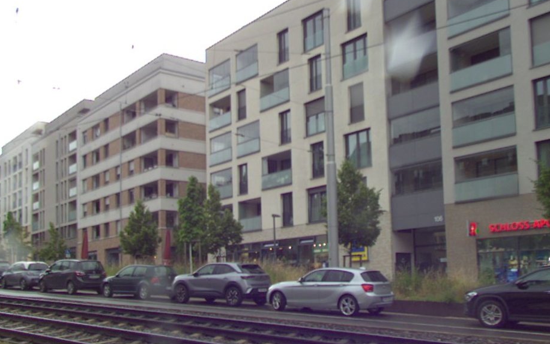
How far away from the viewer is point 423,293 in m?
19.6

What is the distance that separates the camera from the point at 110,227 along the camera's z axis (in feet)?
212

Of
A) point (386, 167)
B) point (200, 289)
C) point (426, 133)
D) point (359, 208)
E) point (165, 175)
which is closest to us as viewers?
point (200, 289)

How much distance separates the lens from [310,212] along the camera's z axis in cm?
4040

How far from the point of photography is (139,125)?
60.9 m

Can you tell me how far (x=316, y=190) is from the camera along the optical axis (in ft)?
131

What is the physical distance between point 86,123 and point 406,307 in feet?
197

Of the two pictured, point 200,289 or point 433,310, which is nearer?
point 433,310

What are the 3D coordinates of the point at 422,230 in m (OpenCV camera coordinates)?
(8.75, 3.38, 35.78)

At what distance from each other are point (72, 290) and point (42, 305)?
7538 mm

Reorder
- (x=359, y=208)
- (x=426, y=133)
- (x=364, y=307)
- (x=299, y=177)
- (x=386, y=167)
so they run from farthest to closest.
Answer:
(x=299, y=177) > (x=426, y=133) > (x=386, y=167) > (x=359, y=208) > (x=364, y=307)

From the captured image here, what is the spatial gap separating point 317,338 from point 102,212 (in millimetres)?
58538

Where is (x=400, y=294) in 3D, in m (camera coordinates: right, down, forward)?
(4.17, 3.98, 19.85)

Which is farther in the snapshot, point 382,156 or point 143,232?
point 143,232

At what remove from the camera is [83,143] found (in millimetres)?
72996

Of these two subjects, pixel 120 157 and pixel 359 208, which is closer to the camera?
pixel 359 208

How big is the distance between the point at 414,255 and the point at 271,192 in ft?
39.6

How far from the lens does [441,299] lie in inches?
731

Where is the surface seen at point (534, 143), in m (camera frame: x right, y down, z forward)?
(11.98, -1.23, 28.42)

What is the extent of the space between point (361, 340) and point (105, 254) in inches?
2288

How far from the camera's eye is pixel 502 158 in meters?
31.8

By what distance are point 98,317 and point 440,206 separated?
2209cm

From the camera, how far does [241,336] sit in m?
11.5
